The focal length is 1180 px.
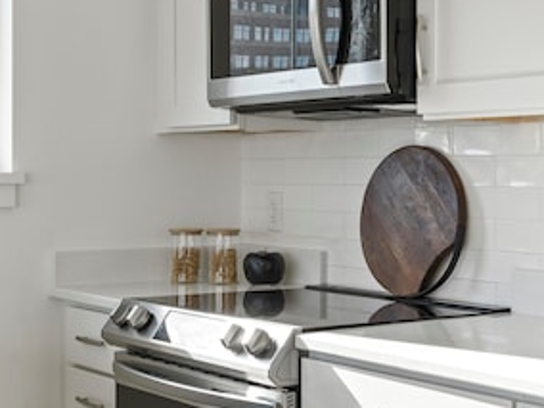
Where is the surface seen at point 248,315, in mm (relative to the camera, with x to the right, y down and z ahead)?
(-54, 254, 2732)

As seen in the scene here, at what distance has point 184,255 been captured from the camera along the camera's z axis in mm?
3585

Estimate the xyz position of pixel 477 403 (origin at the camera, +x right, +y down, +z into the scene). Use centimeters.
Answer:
(36, 35, 206)

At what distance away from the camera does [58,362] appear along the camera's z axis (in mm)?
3484

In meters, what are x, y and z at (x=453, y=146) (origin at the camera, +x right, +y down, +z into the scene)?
(0.46, -0.15, 3.00)

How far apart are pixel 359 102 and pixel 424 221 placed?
1.46 ft

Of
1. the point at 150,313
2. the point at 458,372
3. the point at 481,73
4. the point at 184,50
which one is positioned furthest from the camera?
the point at 184,50

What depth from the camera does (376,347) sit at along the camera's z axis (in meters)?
2.27

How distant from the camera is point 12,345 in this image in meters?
3.40

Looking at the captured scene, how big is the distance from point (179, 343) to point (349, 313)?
0.40m

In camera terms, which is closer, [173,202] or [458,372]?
[458,372]

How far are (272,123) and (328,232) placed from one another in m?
0.36

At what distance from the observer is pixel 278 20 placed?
9.58 feet

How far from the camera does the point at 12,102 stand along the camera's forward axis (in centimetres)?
337

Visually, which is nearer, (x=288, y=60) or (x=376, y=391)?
(x=376, y=391)

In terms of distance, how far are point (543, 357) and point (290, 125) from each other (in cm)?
141

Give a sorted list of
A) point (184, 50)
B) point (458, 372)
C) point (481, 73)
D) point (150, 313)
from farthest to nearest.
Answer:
point (184, 50)
point (150, 313)
point (481, 73)
point (458, 372)

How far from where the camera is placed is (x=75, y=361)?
338 centimetres

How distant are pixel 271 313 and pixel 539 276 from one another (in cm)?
63

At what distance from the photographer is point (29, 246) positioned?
3.42 metres

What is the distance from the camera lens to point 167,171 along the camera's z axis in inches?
144

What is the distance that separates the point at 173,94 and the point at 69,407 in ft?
3.11
